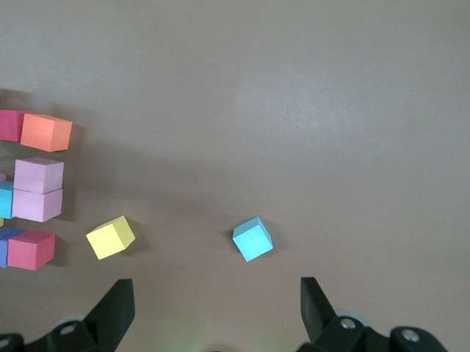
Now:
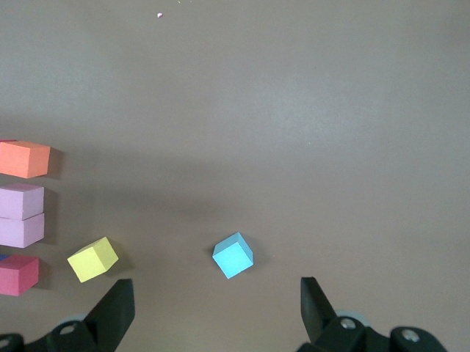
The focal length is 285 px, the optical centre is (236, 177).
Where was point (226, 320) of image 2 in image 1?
[240, 303]
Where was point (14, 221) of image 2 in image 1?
[34, 195]
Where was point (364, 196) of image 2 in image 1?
[385, 185]
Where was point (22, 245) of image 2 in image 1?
[41, 219]
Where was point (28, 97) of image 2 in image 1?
[52, 70]
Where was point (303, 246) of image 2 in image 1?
[321, 232]
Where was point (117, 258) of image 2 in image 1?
[134, 237]
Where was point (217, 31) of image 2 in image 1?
[248, 12]
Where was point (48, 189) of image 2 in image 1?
[67, 165]
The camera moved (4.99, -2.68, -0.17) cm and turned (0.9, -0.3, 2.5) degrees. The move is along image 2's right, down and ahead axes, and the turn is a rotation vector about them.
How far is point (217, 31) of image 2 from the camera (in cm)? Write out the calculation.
Same point in image 1: (248, 12)
Lens distortion: small
Corrected for the turn = (248, 12) rotated by (-0.9, 0.3, -2.5) degrees = (242, 18)
Parallax in x = 242 - 217 = 25 px
Pixels from centre = 242 - 236 = 6 px
Depth = (focal length * move right - pixels from centre * move ahead) / parallax = (285 * 4.99 - 6 * (-0.17)) / 25 = (1422.15 - (-1.02)) / 25 = 1423.17 / 25 = 56.9 cm
